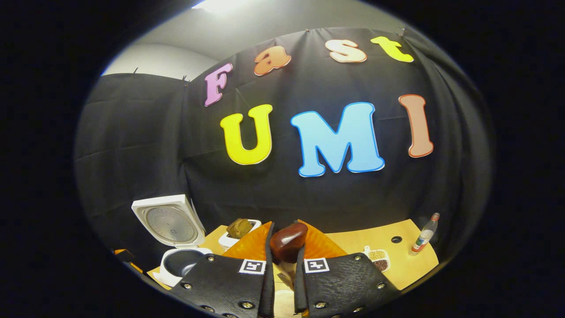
### Is the spot at (244, 83) less than 30 cm out from the lens?
Nope

### What distance is the wooden spoon at (288, 242) from the camera at in cm? Roughly is fine.
9

### What depth does the camera see the spot at (284, 218) at in cm? Roughly is fine.
67

### Which would the camera see as farther away: the bread slice at (238, 231) or the spot at (216, 211)?
spot at (216, 211)

### What distance separates the spot at (247, 92) from the camera in cm? Roughly is fine.
66

### depth from camera for the spot at (374, 205)
In cm, please. Roughly is fine.
50

